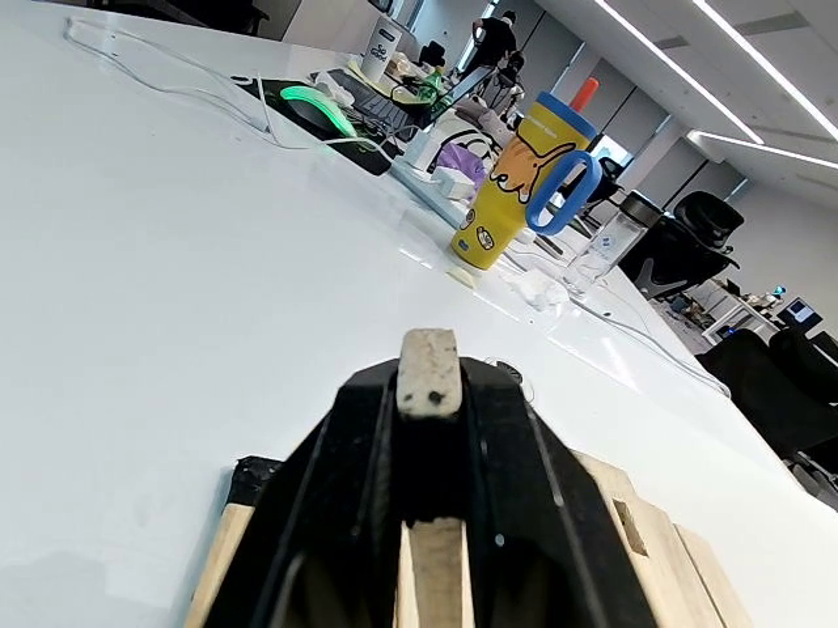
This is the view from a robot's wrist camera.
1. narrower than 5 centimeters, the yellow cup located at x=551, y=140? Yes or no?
no
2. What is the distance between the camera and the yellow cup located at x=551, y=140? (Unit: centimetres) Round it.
45 centimeters
